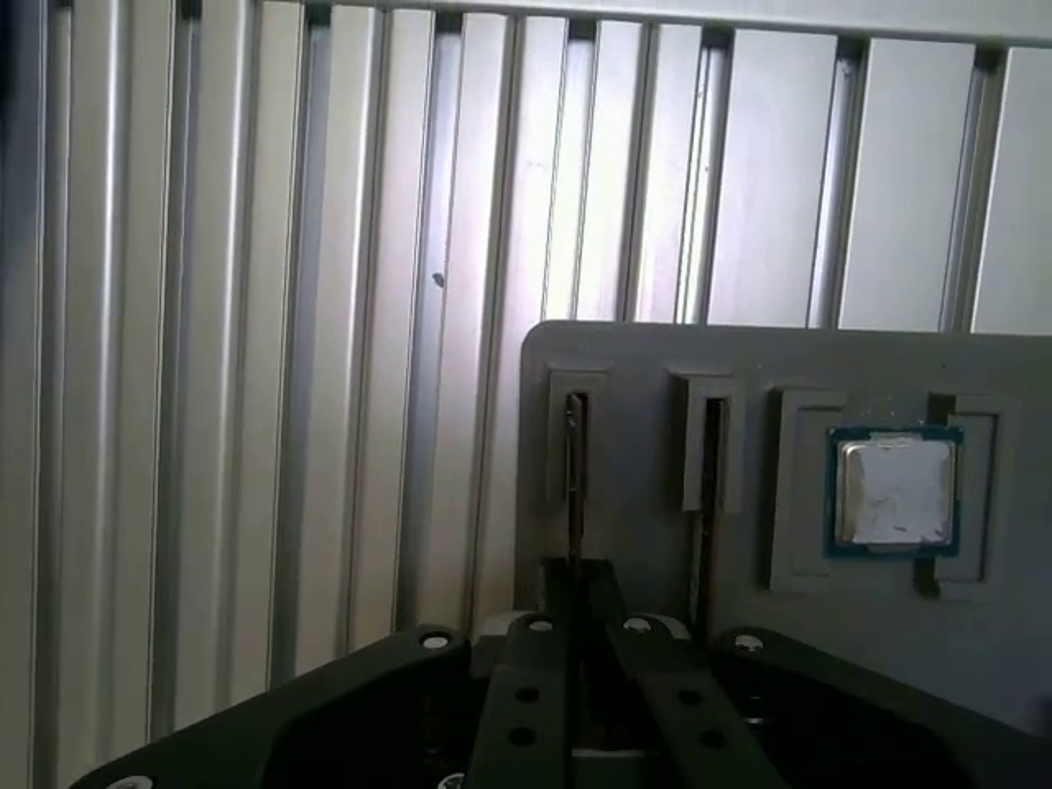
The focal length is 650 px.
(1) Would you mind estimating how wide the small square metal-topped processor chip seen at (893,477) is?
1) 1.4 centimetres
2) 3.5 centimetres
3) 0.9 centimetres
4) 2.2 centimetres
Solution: 2)
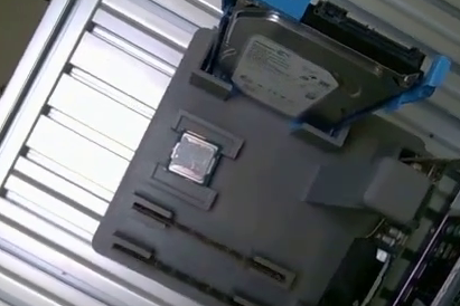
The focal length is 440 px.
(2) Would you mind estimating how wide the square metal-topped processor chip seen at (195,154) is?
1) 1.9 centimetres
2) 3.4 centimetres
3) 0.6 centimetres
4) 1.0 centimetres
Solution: 2)
